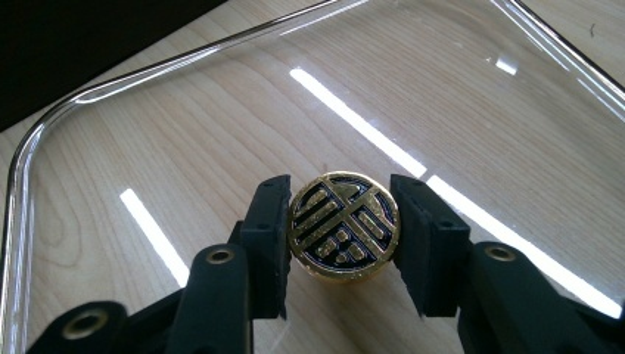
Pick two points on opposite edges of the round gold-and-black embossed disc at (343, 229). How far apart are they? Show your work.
Actual span: about 3.0 cm
Endpoints: (343, 171), (343, 280)
Span in the image = 280 - 171 = 109 px
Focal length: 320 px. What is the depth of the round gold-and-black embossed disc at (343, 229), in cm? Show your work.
Distance from the camera = focal length * actual span / span in the image = 320 * 3.0 / 109 = 8.8 cm
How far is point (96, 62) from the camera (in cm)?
17.2
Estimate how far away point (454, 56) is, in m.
0.17
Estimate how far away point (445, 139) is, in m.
0.14
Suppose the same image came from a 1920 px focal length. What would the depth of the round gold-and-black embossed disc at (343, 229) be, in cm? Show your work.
Distance from the camera = focal length * actual span / span in the image = 1920 * 3.0 / 109 = 52.8 cm
